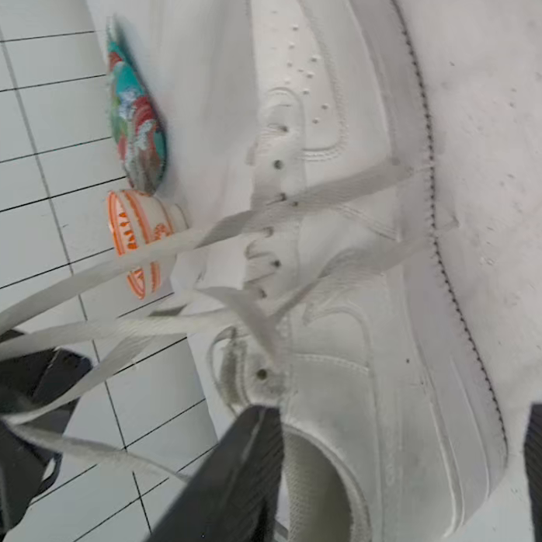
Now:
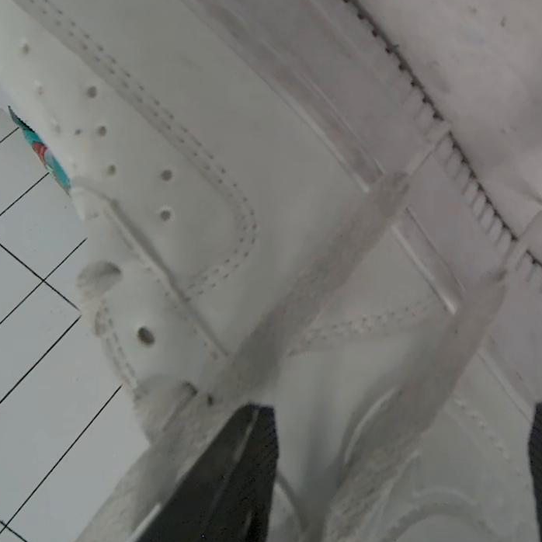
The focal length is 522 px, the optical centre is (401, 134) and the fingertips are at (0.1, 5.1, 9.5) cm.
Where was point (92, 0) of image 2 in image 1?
[332, 29]
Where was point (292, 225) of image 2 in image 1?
[357, 158]
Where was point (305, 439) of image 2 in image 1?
[318, 247]
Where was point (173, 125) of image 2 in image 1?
[338, 92]
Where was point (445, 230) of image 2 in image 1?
[411, 206]
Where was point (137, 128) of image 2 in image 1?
[324, 84]
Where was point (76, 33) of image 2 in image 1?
[321, 35]
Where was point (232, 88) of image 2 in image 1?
[365, 93]
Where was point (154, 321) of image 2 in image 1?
[285, 159]
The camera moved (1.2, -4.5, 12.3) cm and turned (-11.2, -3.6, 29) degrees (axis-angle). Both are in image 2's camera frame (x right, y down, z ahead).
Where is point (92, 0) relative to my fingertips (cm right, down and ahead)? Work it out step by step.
Same point in image 1: (332, 29)
Lens distortion: small
Corrected for the turn = (332, 29) rotated by (11.2, 3.6, -29) degrees = (291, -35)
Parallax in x = 291 - 92 = 199 px
Pixels from centre = 291 - 401 = -110 px
Depth = (focal length × move right - pixels from centre × move ahead) / parallax = (522 × 1.2 - (-110) × 12.3) / 199 = (626.4 - (-1353)) / 199 = 1979.4 / 199 = 9.9 cm
Right of the camera ≈ -5.9 cm
Down from the camera ≈ -2.4 cm
From the fingertips = (right, down, depth) - fingertips = (-5.9, -2.4, 9.9) - (0.1, 5.1, 9.5) = (-6.0, -7.5, 0.4) cm
Between the fingers? no
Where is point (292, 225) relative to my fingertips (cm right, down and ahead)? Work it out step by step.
Same point in image 1: (357, 158)
Lens distortion: small
Corrected for the turn = (357, 158) rotated by (11.2, 3.6, -29) degrees = (380, 70)
Parallax in y = 70 - 225 = -155 px
Pixels from centre = 70 - 134 = -64 px
Depth = (focal length × move down - pixels from centre × move ahead) / parallax = (522 × (-4.5) - (-64) × 12.3) / (-155) = (-2349 - (-787.2)) / (-155) = -1561.8 / (-155) = 10.1 cm
Right of the camera ≈ -2.1 cm
Down from the camera ≈ 1.6 cm
From the fingertips = (right, down, depth) - fingertips = (-2.1, 1.6, 10.1) - (0.1, 5.1, 9.5) = (-2.2, -3.5, 0.6) cm
Between the fingers? no
